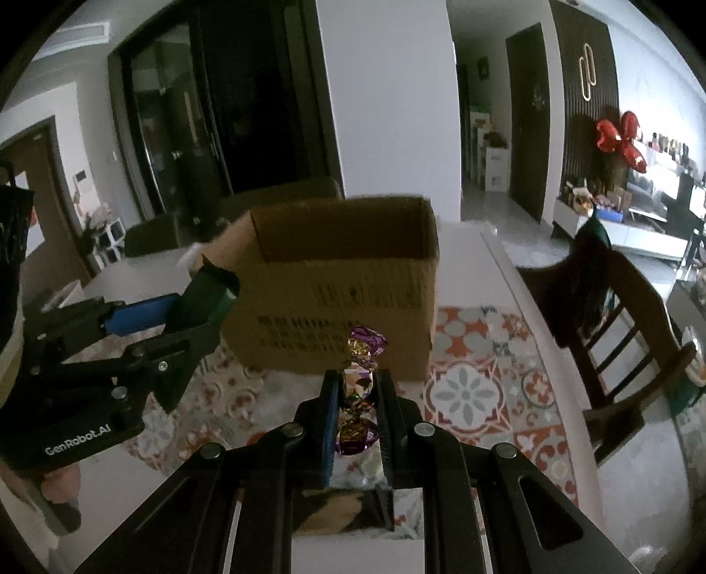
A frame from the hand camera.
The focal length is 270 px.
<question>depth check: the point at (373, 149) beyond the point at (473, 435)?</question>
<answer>yep</answer>
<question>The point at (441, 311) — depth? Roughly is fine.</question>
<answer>about 361 mm</answer>
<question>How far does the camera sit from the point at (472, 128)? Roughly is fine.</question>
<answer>about 2904 mm</answer>
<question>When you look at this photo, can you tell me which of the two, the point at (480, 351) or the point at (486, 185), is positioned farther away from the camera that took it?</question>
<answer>the point at (486, 185)</answer>
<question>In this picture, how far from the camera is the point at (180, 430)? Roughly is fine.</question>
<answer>about 251 mm</answer>
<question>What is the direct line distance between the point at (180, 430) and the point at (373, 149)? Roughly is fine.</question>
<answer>about 1298 mm</answer>
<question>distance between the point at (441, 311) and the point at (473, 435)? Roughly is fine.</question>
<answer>about 182 mm</answer>
